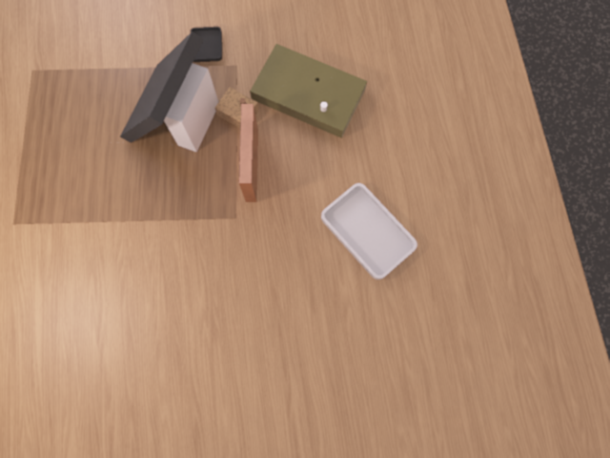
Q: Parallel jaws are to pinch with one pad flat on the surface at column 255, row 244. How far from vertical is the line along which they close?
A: Roughly 0°
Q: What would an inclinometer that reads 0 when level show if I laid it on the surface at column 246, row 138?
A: Roughly 0°
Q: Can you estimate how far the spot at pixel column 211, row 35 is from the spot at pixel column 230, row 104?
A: Roughly 19.1cm
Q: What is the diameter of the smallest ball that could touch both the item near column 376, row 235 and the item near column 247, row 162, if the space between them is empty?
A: Roughly 13.0cm
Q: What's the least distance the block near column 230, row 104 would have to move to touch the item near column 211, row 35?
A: Roughly 8.6cm
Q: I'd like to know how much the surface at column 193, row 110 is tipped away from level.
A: Roughly 88°
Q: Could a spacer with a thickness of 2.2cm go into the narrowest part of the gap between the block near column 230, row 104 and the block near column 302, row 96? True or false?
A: False
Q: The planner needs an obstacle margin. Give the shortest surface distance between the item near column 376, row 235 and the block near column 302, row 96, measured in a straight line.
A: Roughly 10.7cm
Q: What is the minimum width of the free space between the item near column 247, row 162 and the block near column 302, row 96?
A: Roughly 5.7cm
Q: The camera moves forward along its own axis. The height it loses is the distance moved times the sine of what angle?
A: Roughly 75°
